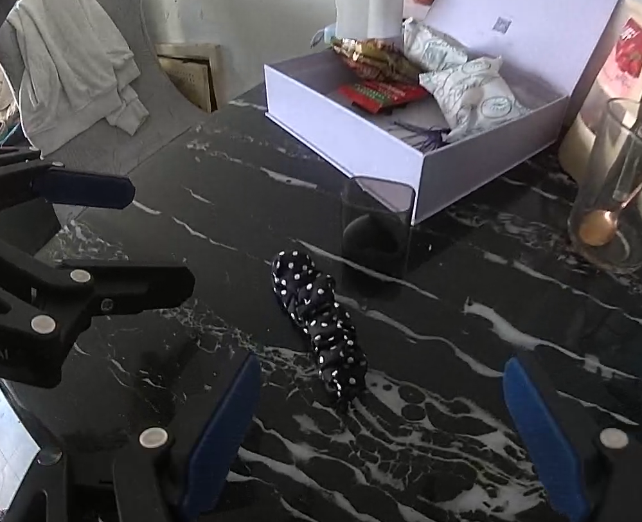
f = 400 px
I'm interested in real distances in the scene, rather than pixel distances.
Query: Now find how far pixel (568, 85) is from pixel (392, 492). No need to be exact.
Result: 40 centimetres
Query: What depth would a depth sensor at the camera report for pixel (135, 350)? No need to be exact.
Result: 23 centimetres
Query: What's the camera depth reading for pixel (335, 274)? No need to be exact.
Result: 26 centimetres
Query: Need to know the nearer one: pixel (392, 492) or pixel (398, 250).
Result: pixel (392, 492)
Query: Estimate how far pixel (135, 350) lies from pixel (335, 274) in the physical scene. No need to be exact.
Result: 14 centimetres
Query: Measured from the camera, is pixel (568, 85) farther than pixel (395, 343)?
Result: yes
